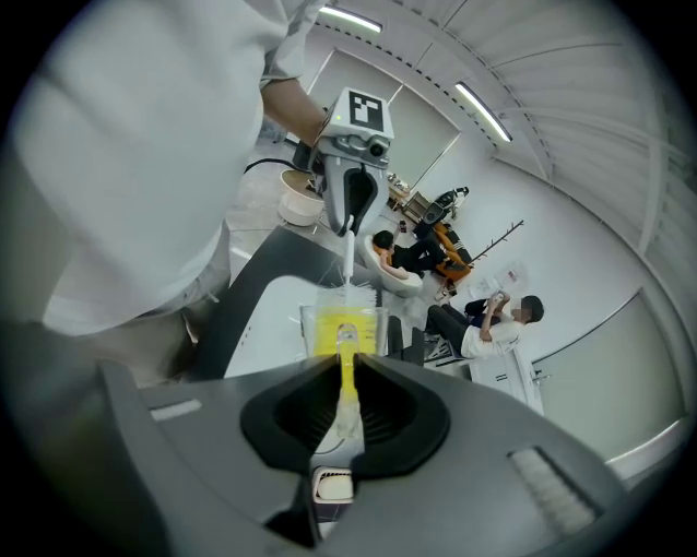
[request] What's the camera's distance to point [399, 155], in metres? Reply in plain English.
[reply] From the viewpoint of this photo, point [399, 155] is 3.418m away.
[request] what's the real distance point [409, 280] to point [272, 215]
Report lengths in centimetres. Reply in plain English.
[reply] The segment joining point [409, 280] and point [272, 215] has a length of 175.5cm.
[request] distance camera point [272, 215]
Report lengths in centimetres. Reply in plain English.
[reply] From where the picture was taken, point [272, 215] is about 178.6cm away.
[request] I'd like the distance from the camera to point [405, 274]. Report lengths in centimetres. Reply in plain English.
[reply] The distance from the camera to point [405, 274] is 160.4cm.
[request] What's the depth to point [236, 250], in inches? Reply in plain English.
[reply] Seen from the camera, point [236, 250] lies at a depth of 53.4in.
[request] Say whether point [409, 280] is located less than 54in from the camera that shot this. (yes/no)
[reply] no
